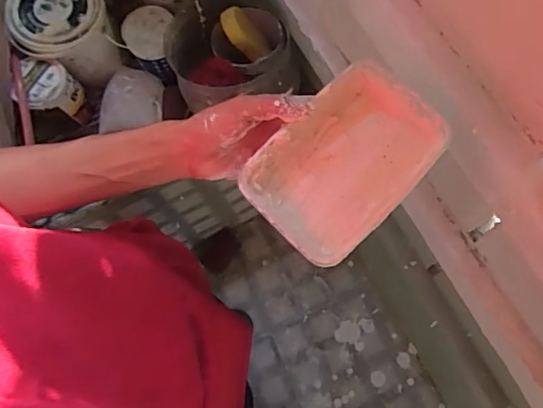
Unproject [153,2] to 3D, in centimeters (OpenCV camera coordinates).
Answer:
(-23.5, -40.7, 102.0)

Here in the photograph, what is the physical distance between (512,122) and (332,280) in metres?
1.088

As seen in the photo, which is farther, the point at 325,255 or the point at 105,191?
the point at 105,191

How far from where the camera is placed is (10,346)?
0.288 metres

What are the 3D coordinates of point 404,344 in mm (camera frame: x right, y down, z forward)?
(391, 406, 1449)

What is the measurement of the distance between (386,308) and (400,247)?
0.521 metres

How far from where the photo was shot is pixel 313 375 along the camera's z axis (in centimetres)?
145.6

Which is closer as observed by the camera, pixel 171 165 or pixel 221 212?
pixel 171 165

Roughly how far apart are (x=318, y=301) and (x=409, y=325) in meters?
0.273

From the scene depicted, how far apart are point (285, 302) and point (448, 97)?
107.3 centimetres

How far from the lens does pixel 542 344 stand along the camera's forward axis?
656mm

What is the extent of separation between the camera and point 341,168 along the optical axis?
1.498 feet

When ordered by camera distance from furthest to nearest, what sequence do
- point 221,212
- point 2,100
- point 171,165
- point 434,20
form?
point 221,212
point 2,100
point 434,20
point 171,165

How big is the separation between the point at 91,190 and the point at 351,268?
1145mm

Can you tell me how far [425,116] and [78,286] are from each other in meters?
0.302

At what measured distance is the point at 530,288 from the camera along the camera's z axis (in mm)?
650

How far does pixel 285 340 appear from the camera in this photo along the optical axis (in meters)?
1.486

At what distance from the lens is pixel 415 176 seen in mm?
419

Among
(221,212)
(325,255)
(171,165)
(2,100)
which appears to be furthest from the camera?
(221,212)

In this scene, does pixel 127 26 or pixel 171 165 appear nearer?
pixel 171 165

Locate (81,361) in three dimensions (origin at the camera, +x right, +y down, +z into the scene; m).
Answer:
(-0.115, 0.096, 0.340)

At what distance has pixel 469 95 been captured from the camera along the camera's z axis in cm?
51.2

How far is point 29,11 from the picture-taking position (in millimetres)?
981
